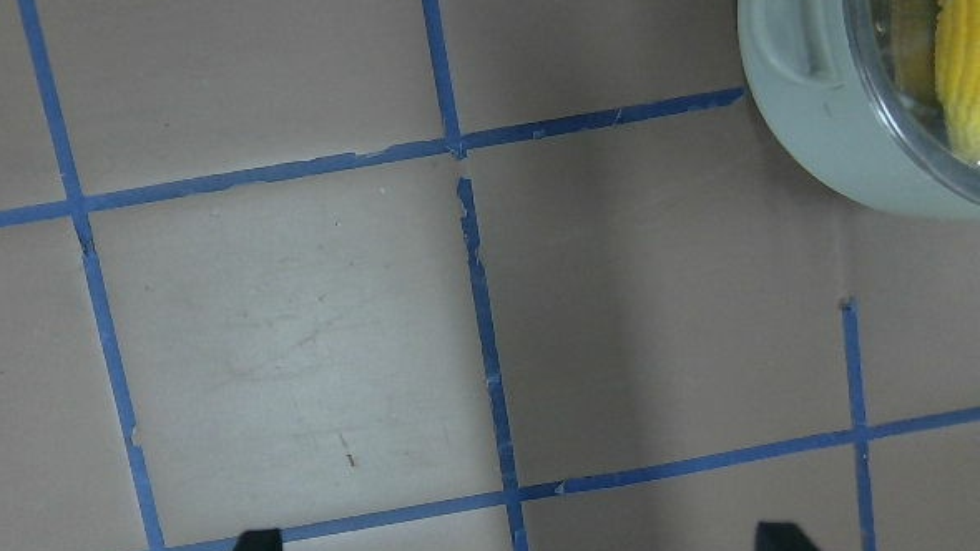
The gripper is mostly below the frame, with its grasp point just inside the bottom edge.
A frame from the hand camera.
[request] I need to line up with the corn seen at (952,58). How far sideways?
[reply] Right 253 millimeters
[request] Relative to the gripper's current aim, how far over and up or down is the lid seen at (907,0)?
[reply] Right 230 millimeters and up 173 millimeters
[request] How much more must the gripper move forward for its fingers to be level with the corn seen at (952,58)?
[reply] 261 millimeters
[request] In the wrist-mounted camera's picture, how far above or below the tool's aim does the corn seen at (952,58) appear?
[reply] Up 142 millimeters
